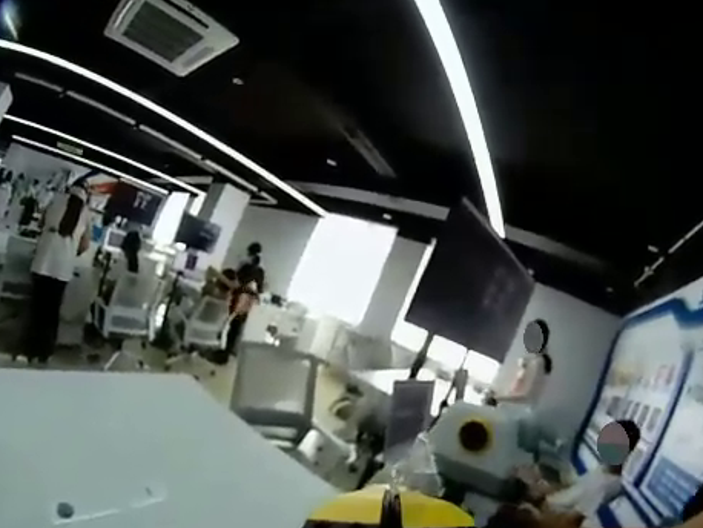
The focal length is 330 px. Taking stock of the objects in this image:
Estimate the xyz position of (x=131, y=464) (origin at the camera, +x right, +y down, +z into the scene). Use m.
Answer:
(-0.524, 0.400, 0.506)

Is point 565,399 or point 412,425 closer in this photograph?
point 412,425

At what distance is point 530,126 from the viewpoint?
7.038ft

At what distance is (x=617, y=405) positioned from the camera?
220.1 centimetres

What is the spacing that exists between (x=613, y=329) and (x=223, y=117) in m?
6.032

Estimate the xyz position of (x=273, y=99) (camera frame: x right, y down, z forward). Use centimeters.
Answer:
(-89.2, -187.4, 322.9)

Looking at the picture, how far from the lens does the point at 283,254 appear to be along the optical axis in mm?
6376

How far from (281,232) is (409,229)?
2.636 m

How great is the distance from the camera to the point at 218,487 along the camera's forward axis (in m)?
0.576

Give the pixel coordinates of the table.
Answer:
[69,475]

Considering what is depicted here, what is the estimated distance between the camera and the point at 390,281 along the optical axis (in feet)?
17.337

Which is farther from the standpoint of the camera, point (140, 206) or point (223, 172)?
point (223, 172)

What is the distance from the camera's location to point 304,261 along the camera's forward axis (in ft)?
20.116

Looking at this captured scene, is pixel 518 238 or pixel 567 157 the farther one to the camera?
pixel 518 238

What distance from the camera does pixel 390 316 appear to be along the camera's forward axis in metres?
5.056

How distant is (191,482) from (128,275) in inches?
85.59

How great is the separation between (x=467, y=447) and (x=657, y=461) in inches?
89.75

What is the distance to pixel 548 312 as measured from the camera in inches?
155.18

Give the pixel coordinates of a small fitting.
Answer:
[66,510]
